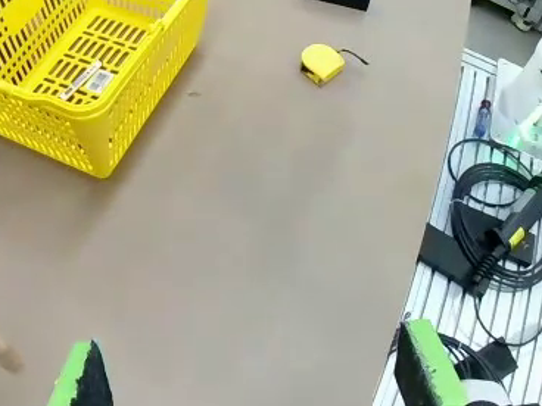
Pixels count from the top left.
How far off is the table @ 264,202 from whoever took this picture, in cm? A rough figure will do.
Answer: Around 66 centimetres
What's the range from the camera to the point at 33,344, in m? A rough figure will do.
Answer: Around 0.53 metres
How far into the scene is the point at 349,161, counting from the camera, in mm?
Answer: Around 709 millimetres
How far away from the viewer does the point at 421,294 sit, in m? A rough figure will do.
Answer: Around 0.80 metres
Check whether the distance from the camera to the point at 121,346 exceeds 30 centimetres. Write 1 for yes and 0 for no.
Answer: 1
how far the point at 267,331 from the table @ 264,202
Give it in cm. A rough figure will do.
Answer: Around 16 centimetres
